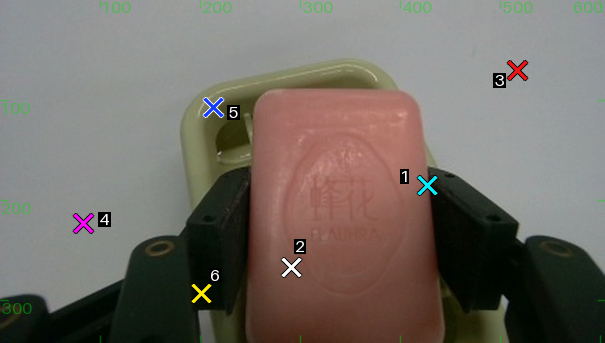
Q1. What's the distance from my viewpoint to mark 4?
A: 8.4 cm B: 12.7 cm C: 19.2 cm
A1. B

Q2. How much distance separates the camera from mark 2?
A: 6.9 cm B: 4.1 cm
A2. A

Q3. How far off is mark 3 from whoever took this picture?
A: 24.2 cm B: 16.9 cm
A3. B

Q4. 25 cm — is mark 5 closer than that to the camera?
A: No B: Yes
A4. B

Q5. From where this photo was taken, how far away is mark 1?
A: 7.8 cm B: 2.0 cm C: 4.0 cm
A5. A

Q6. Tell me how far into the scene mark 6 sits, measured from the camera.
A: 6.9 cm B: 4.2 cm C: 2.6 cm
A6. A

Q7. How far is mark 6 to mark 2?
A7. 2.1 cm

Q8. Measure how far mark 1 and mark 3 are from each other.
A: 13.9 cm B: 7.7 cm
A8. A

